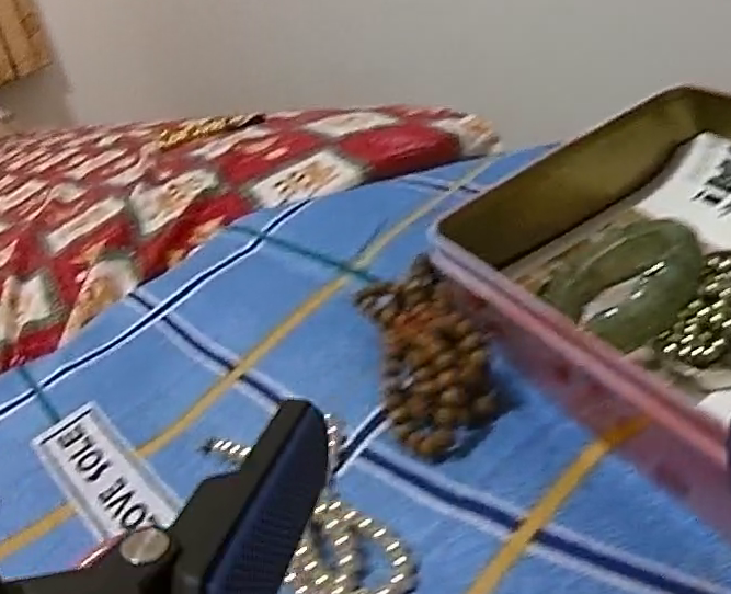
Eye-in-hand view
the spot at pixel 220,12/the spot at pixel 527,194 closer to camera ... the spot at pixel 527,194
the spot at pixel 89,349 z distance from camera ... 33 centimetres
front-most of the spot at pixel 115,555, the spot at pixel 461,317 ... the spot at pixel 115,555
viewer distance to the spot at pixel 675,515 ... 17 centimetres
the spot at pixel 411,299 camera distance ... 26 centimetres
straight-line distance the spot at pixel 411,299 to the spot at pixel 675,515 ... 13 centimetres
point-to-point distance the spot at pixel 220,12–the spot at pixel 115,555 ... 205 centimetres
